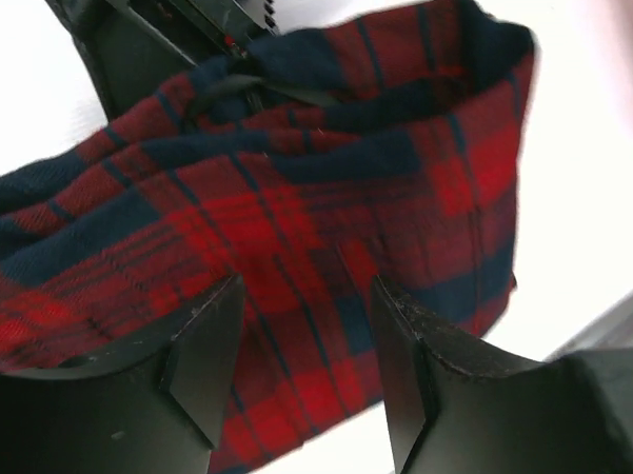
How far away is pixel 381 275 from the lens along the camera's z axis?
162 millimetres

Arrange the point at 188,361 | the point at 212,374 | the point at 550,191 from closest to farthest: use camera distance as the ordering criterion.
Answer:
the point at 188,361 → the point at 212,374 → the point at 550,191

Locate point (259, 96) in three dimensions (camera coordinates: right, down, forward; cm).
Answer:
(-2.2, -5.4, 15.9)

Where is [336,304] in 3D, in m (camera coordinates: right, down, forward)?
(0.008, 0.027, 0.165)

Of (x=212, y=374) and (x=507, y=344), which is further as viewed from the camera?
(x=507, y=344)

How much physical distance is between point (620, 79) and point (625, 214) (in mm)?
105

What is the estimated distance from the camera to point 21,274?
0.13 meters

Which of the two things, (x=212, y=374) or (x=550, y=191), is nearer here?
(x=212, y=374)

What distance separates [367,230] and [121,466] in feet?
0.36

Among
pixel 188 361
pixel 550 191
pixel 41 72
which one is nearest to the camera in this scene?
pixel 188 361

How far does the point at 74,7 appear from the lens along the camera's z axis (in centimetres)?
14.0

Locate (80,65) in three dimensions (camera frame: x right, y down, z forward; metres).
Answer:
(-0.122, -0.088, 0.212)

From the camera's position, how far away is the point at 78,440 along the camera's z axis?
5.6 centimetres

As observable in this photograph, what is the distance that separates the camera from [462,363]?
0.07m

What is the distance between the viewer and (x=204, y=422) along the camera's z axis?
0.10m

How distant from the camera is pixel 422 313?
0.10m

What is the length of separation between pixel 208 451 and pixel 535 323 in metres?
0.28

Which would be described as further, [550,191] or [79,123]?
[550,191]

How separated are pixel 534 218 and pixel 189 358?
282mm

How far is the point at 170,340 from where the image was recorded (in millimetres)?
87

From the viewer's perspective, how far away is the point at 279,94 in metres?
0.16

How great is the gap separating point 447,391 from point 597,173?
326 mm

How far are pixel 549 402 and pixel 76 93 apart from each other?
0.24 metres
